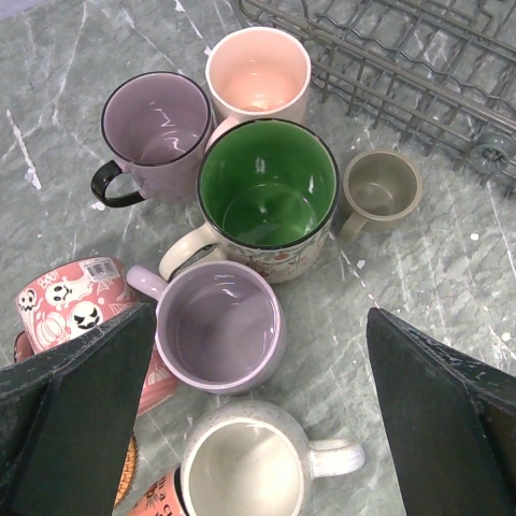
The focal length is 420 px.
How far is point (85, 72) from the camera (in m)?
0.456
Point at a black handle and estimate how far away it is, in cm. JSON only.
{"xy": [105, 174], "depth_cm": 33.6}
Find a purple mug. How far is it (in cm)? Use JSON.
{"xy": [219, 339], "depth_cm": 37.5}
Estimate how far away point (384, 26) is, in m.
0.461
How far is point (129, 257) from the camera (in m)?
0.398
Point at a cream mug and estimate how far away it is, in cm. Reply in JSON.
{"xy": [251, 461], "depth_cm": 34.8}
